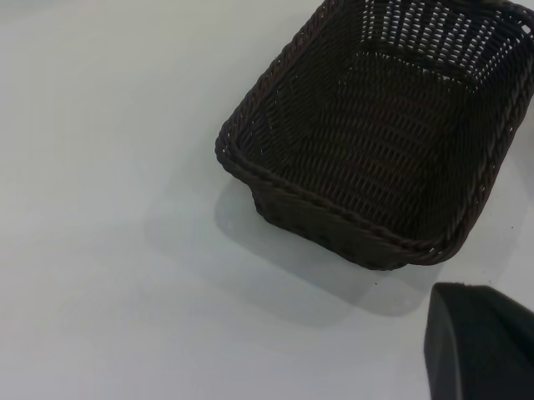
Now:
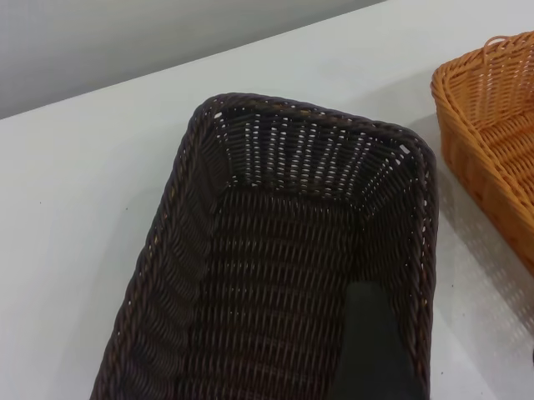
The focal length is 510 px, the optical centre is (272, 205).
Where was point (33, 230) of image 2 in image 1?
[203, 55]
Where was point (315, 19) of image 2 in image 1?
out of view
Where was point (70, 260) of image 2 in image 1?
[226, 80]
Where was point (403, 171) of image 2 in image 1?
[522, 49]
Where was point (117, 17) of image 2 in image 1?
out of view
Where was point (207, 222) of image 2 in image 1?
[339, 68]
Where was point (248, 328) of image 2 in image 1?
[354, 148]
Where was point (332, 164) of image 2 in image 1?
[459, 41]
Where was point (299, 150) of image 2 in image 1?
[432, 23]
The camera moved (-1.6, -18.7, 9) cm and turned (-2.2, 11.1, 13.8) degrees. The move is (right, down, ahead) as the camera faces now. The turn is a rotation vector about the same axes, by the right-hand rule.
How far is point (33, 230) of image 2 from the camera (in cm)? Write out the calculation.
Match in image 1: (203, 55)
Lens distortion: small
With the camera's turn undone = (203, 55) rotated by (2.2, -11.1, -13.8) degrees = (58, 59)
Disparity in y = 59 - 230 = -171 px
Pixels from centre = 59 - 205 = -146 px
Depth = (focal length * move down - pixels from centre * move ahead) / disparity = (510 * (-18.7) - (-146) * 9) / (-171) = (-9537 - (-1314)) / (-171) = -8223 / (-171) = 48.1 cm
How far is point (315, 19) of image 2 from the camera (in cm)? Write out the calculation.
Match in image 1: out of view, so can't triangulate
Depth by eye: about 71.7 cm
